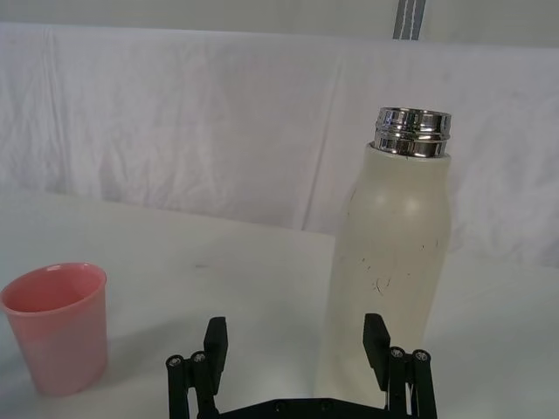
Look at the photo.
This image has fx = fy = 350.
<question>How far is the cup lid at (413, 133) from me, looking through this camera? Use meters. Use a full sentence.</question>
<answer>The picture puts the cup lid at (413, 133) at a depth of 0.175 m.</answer>
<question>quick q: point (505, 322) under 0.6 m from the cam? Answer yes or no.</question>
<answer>yes</answer>
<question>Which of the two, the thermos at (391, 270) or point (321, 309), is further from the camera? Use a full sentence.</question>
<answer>Seen from the camera, of the thermos at (391, 270) and point (321, 309) the further one is point (321, 309).</answer>
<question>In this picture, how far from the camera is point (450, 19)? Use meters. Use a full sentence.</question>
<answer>The camera sees point (450, 19) at a depth of 0.685 m.</answer>
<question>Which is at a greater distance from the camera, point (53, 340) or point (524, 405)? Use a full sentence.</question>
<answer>Comparing point (524, 405) and point (53, 340), the more distant object is point (524, 405).</answer>
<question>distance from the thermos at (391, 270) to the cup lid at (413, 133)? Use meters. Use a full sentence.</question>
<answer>The vector from the thermos at (391, 270) to the cup lid at (413, 133) has a length of 0.075 m.</answer>
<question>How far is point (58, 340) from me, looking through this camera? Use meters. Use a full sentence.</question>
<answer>Along the camera's viewing axis, point (58, 340) is 0.243 m out.</answer>
